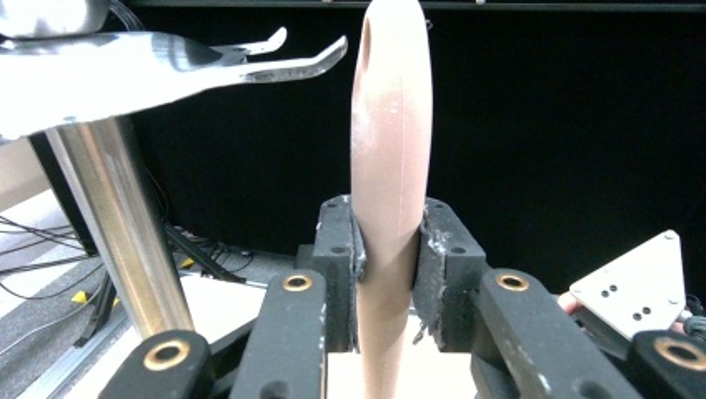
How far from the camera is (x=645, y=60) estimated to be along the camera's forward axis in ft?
2.392

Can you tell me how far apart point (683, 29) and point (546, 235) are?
1.710 ft

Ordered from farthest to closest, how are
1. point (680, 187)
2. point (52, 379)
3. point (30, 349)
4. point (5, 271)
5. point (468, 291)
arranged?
point (5, 271) > point (30, 349) > point (680, 187) > point (52, 379) > point (468, 291)

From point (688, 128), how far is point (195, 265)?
1.524 metres

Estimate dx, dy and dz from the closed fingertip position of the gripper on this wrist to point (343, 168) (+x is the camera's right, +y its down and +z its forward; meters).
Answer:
(-0.038, -0.102, 0.992)

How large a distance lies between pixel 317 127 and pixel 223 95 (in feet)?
0.947

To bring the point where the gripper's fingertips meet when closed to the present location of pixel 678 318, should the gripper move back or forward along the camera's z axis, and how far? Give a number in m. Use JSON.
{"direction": "forward", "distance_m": 0.100}

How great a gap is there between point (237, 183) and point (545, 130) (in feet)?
3.044

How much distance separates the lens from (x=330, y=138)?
1.057m

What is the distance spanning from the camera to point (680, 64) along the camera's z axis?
72.0cm

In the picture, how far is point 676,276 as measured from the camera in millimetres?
224

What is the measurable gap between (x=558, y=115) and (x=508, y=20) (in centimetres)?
24.2

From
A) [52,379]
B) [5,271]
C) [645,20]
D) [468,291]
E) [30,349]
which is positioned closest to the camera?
[468,291]

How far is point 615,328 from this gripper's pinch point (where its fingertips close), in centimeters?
23.1

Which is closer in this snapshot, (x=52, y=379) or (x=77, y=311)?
(x=52, y=379)

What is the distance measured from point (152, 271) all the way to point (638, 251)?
0.936 ft

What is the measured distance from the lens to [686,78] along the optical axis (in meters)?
0.731

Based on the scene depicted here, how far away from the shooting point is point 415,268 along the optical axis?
0.100 m

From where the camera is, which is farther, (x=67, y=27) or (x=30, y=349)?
(x=30, y=349)

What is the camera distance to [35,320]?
128.4 centimetres

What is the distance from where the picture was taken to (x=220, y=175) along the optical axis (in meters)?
1.213

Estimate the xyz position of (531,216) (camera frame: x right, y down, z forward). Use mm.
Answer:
(475, 46, 958)

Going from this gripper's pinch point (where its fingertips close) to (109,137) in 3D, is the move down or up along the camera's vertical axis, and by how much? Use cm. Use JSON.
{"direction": "up", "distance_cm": 2.4}

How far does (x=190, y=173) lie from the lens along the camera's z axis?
4.054 ft

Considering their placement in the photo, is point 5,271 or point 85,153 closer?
point 85,153

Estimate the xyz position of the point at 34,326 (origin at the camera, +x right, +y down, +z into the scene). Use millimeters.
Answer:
(-1116, 445, 1255)

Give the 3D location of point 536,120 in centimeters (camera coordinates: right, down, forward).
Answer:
(42.5, -18.4, 83.2)
